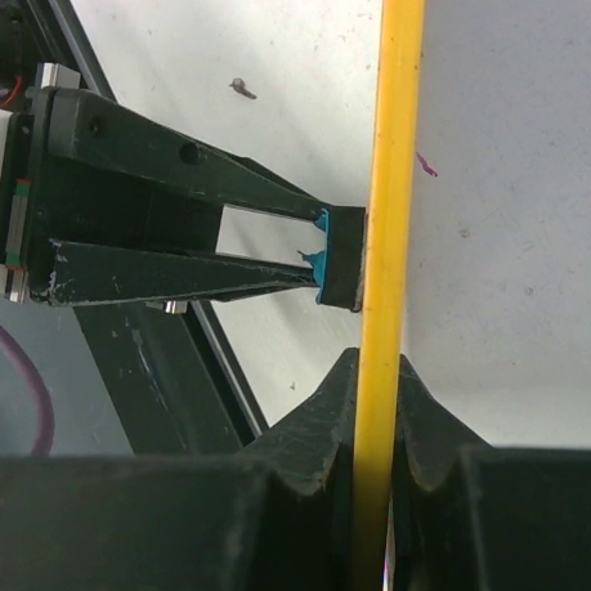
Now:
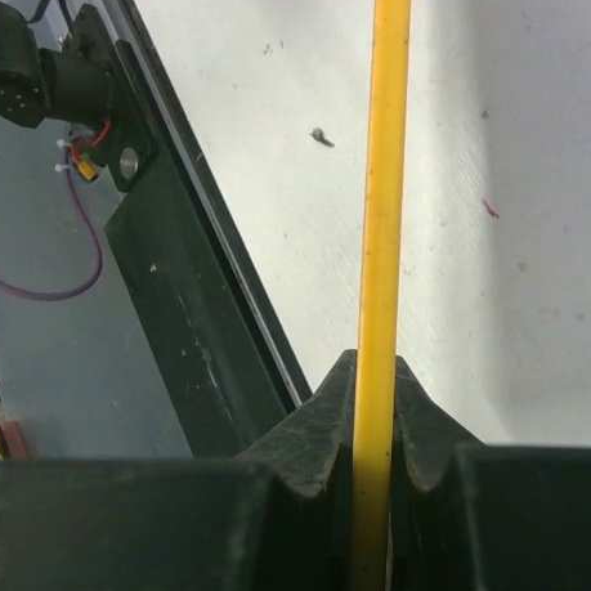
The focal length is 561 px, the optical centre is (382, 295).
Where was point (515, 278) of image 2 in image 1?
[457, 247]
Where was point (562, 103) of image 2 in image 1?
[506, 36]
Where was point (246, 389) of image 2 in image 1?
[179, 374]
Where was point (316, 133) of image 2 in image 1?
[236, 83]
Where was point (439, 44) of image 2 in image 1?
out of view
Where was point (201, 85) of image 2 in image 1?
[115, 33]
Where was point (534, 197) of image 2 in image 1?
[477, 151]
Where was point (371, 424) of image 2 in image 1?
moved
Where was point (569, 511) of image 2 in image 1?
on the gripper
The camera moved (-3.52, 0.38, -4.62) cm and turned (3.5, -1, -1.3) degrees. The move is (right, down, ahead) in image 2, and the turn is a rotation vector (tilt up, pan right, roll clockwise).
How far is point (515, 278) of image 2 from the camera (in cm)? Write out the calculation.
Same point in image 1: (457, 247)
Lens distortion: small
With the camera's turn undone = (457, 247) rotated by (-3.5, 1, 1.3) degrees = (467, 283)
Parallax in x = 467 − 515 = -48 px
Pixels from centre = 467 − 382 = 85 px
Depth = (focal length × move right − pixels from centre × move ahead) / parallax = (561 × (-3.52) − 85 × (-4.62)) / (-48) = (-1974.72 − (-392.7)) / (-48) = -1582.02 / (-48) = 33.0 cm
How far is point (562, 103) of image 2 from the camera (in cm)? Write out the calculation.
Same point in image 1: (506, 36)
Lens distortion: small
With the camera's turn undone = (506, 36) rotated by (-3.5, 1, 1.3) degrees = (518, 78)
Parallax in x = 518 − 562 = -44 px
Pixels from centre = 518 − 382 = 136 px
Depth = (focal length × move right − pixels from centre × move ahead) / parallax = (561 × (-3.52) − 136 × (-4.62)) / (-44) = (-1974.72 − (-628.32)) / (-44) = -1346.4 / (-44) = 30.6 cm
